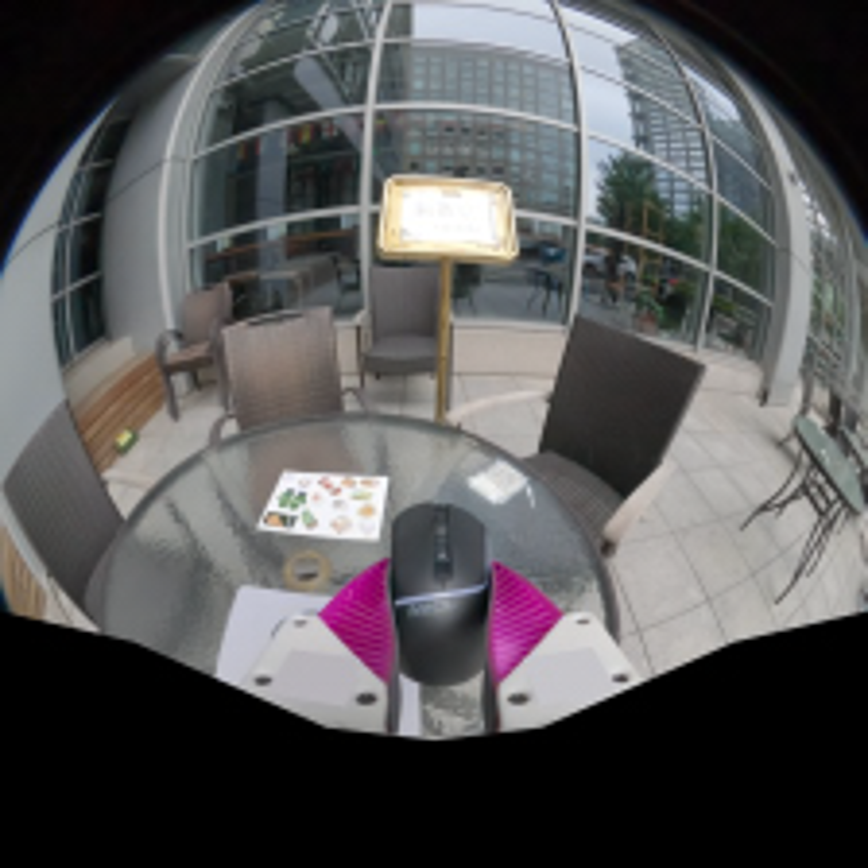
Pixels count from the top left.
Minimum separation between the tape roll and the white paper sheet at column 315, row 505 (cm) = 3.8
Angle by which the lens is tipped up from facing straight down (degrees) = 57
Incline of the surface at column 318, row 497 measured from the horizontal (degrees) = 2
